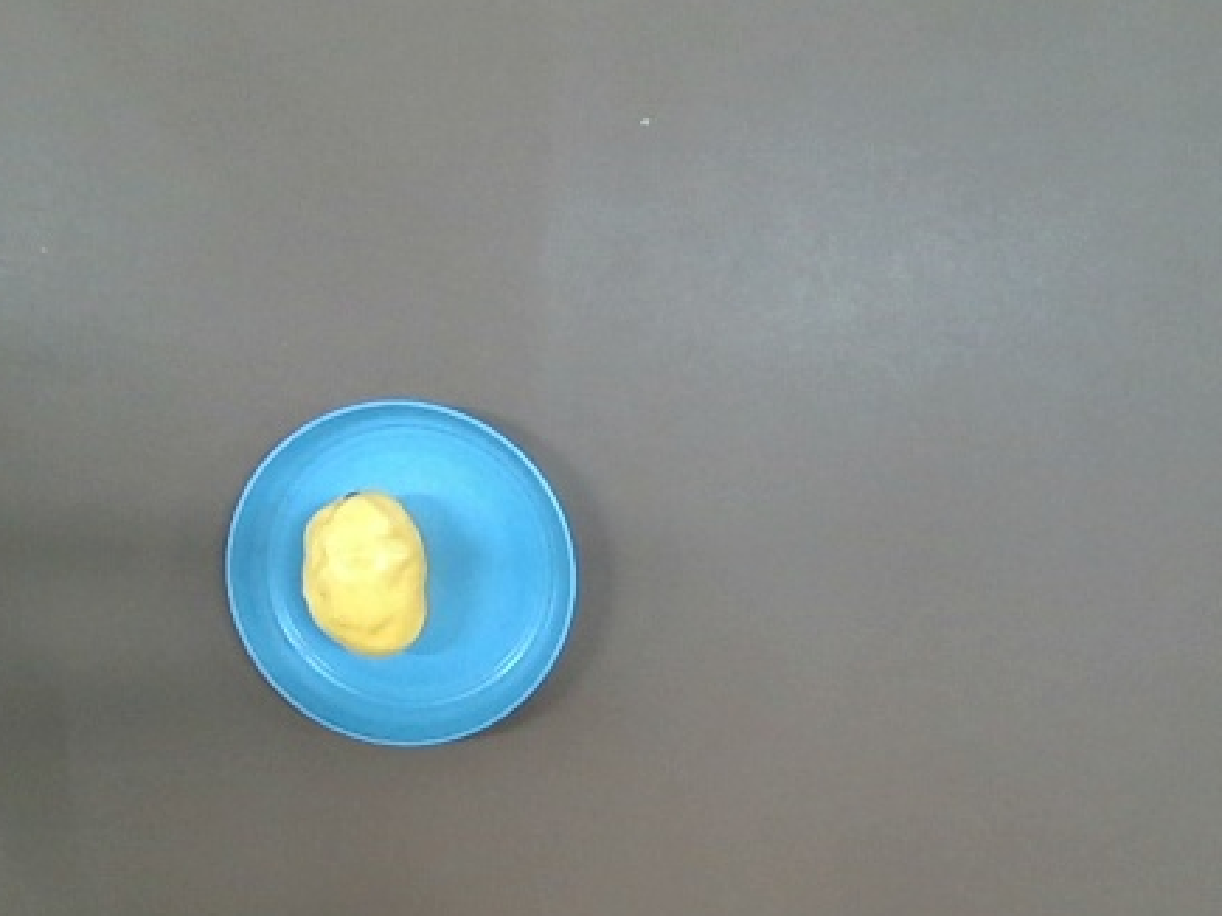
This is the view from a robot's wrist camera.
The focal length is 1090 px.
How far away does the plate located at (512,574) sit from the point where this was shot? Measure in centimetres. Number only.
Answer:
62.5
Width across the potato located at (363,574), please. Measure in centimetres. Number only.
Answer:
6.7
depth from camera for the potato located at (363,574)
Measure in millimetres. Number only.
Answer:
577
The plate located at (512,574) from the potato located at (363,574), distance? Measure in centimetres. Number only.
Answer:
8.8
